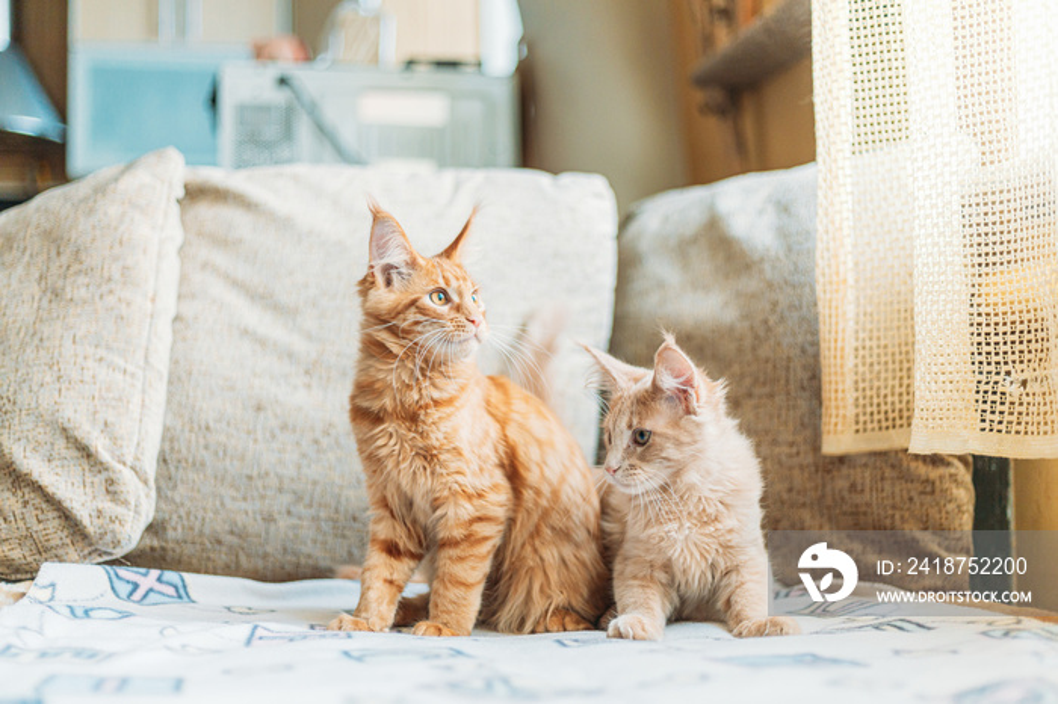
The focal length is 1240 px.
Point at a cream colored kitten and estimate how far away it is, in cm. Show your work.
Pixel: (680, 505)
Endpoints: (665, 339), (705, 620)
Span in pixels = √((705 - 665)² + (620 - 339)²) = 284 px
Actual span ≈ 22.0 cm
Depth = focal length · actual span / span in pixels = 1240 · 22.0 / 284 = 96.1 cm
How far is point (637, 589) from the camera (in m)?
0.943
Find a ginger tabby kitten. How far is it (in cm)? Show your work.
Pixel: (461, 464)
Endpoints: (374, 204), (516, 630)
Span in pixels = √((516 - 374)² + (630 - 204)²) = 449 px
Actual span ≈ 35.1 cm
Depth = focal length · actual span / span in pixels = 1240 · 35.1 / 449 = 96.9 cm
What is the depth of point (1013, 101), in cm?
92.1
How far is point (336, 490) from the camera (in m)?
1.122
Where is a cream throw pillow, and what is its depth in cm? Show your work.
Pixel: (309, 337)
Endpoints: (132, 555), (581, 174)
Span in pixels = √((581 - 132)² + (555 - 174)²) = 589 px
Actual span ≈ 55.5 cm
Depth = focal length · actual span / span in pixels = 1240 · 55.5 / 589 = 116.8 cm
